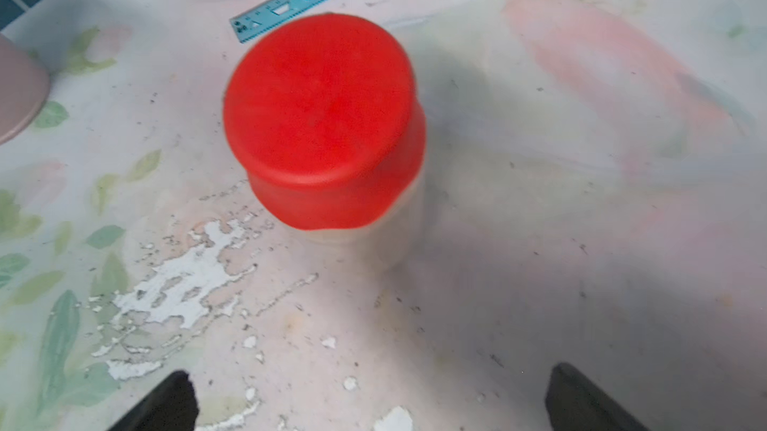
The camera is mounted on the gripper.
Estimate the sideways and vertical offset of the jar @ (x=321, y=106) from the gripper's line of sight. 0.5 inches left / 2.2 inches up
The jar @ (x=321, y=106) — how far ahead of the fingertips along the approach axis? 1.8 inches
